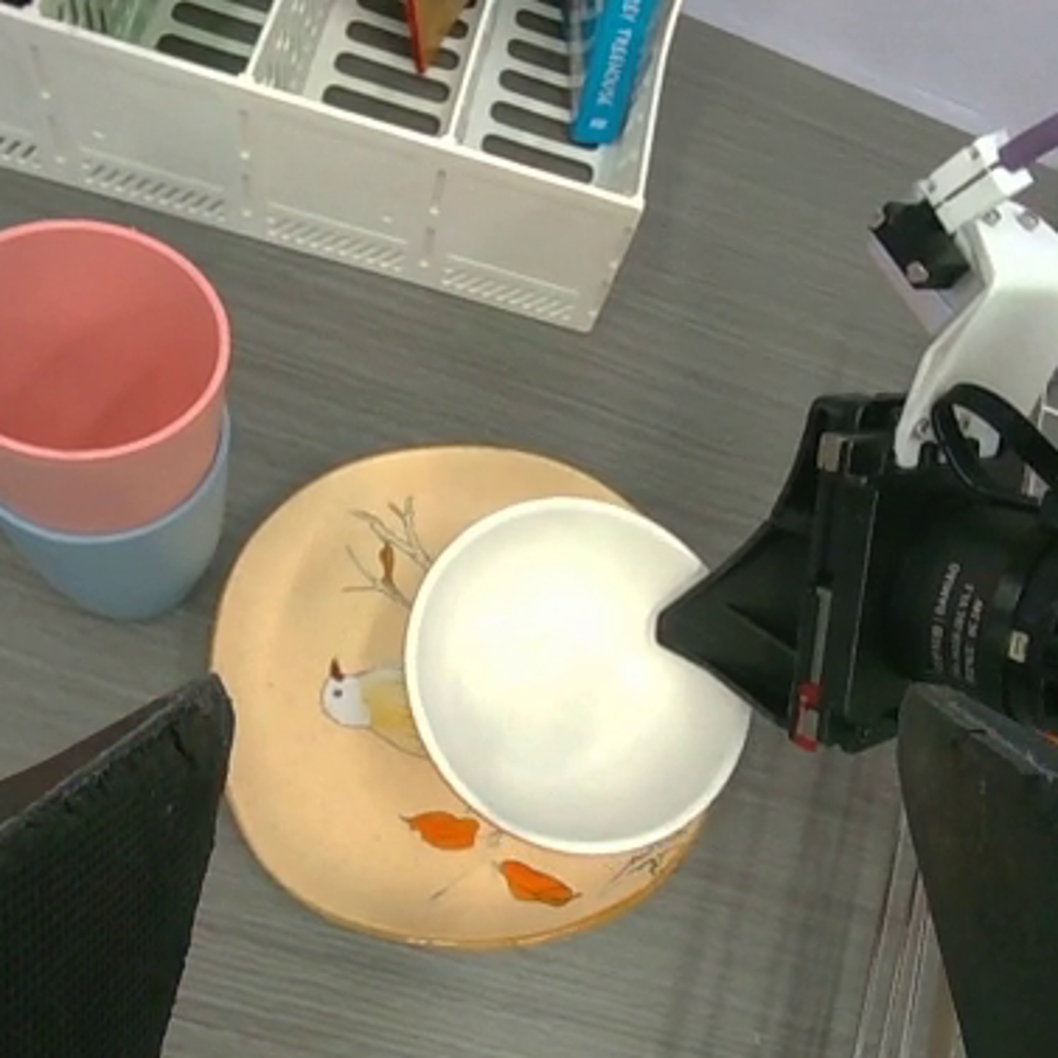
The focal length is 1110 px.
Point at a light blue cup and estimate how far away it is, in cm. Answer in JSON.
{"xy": [122, 540], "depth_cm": 33.1}
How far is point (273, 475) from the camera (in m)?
0.455
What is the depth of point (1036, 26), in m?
0.598
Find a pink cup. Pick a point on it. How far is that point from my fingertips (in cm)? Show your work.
Where the fingertips would meet: pixel (575, 713), depth: about 14.9 cm
Pink cup: pixel (74, 349), depth: about 34.5 cm
Ahead = object depth - fingertip depth = 34.5 - 14.9 = 19.6 cm
Right of the fingertips: about -16.2 cm
Down from the fingertips: about -9.0 cm
Straight-line distance = sqrt(ahead^2 + right^2 + down^2) = sqrt(19.6^2 + (-16.2)^2 + (-9.0)^2) = 27.0 cm
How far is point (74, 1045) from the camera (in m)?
0.102
